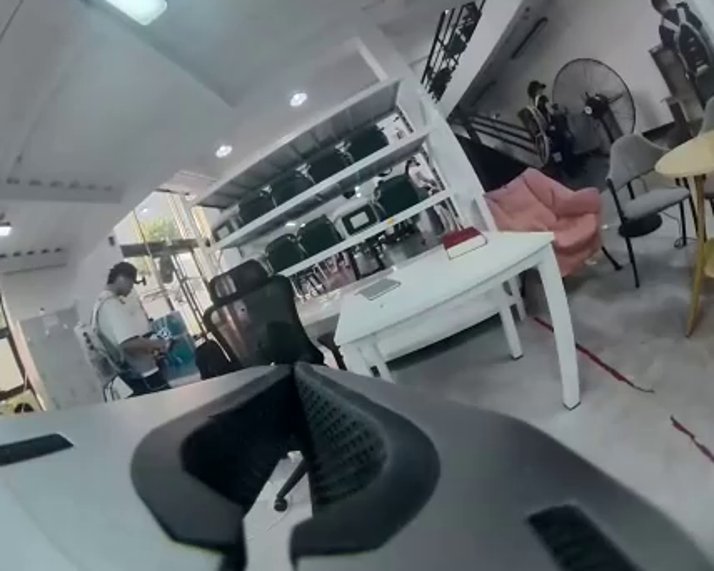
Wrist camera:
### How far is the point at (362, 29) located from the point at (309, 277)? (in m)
4.41 m

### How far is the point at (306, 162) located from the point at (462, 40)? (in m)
5.35 m

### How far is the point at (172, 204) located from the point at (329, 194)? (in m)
5.92 m

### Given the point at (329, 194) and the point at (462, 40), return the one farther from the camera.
the point at (462, 40)

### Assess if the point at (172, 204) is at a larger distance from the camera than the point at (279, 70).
yes

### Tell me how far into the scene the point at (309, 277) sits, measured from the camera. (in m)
5.33 m

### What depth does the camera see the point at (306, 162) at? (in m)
2.21 m

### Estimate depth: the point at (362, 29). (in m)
1.81 m

